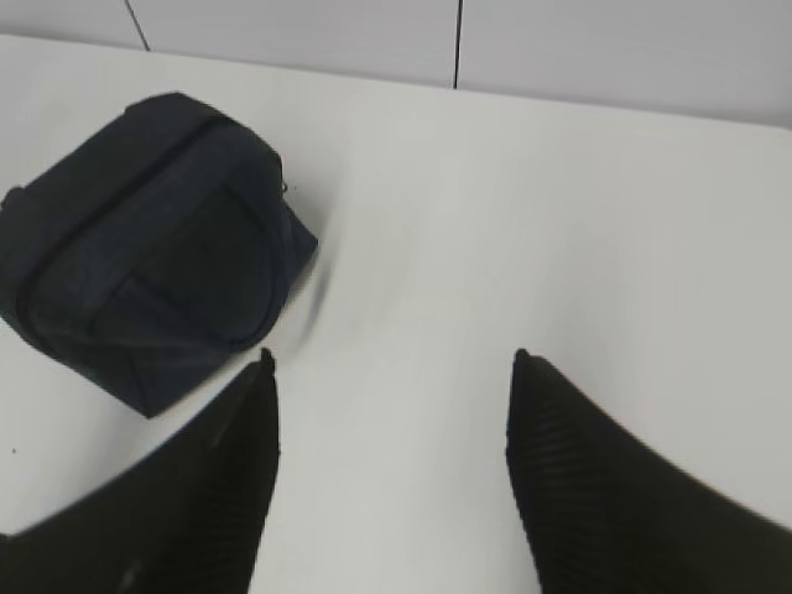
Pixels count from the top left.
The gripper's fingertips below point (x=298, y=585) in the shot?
No.
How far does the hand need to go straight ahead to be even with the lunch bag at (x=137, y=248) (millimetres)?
287 mm in the pointing direction.
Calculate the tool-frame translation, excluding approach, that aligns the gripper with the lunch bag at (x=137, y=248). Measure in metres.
Shift 0.167 m left and 0.081 m down.
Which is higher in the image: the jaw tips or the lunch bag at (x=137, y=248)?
The lunch bag at (x=137, y=248) is higher in the image.
